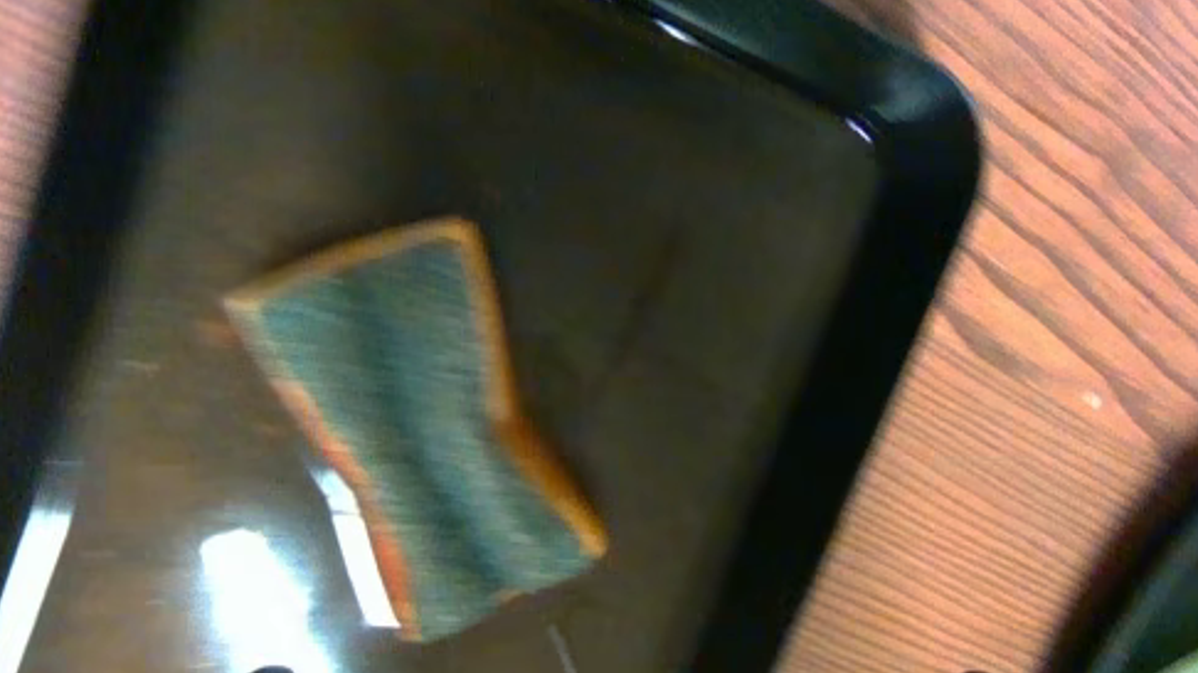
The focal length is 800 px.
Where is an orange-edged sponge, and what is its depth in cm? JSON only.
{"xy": [422, 427], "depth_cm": 18.2}
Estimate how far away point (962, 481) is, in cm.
25.5
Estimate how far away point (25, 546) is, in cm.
19.2
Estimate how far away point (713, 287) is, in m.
0.220
